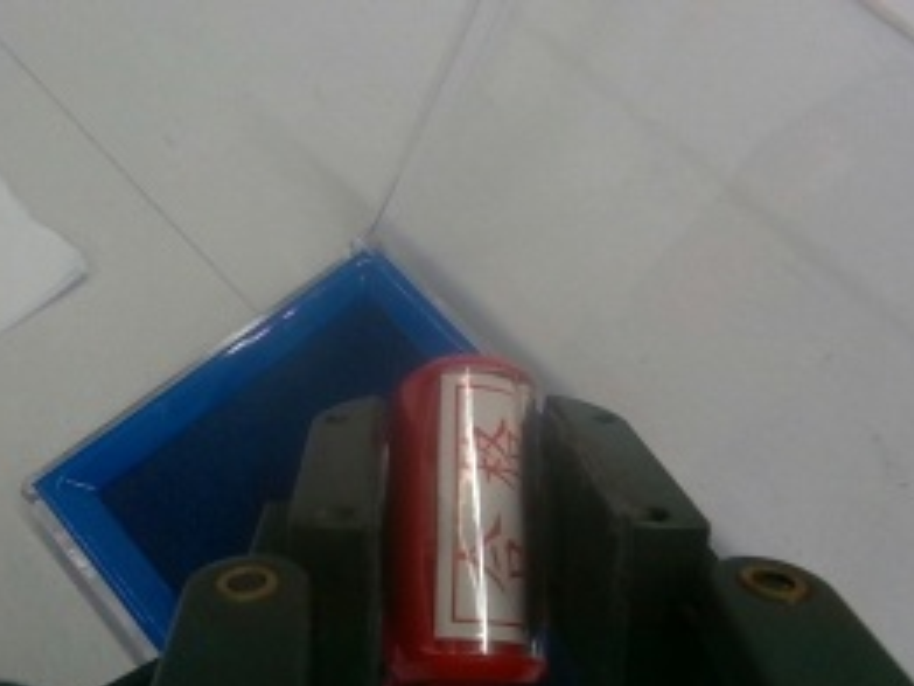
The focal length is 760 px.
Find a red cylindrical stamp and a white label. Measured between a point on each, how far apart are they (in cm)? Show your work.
Red cylindrical stamp: at (460, 621), depth ≈ 8.3 cm
White label: at (485, 400), depth ≈ 9.5 cm
Difference across the image ≈ 2.5 cm
Depth difference = 9.5 − 8.3 = 1.2 cm
Total distance = √(difference across the image² + depth difference²) = √(2.5² + 1.2²) = 2.8 cm
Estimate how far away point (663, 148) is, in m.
0.20
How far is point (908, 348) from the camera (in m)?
0.18
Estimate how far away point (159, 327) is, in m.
0.17
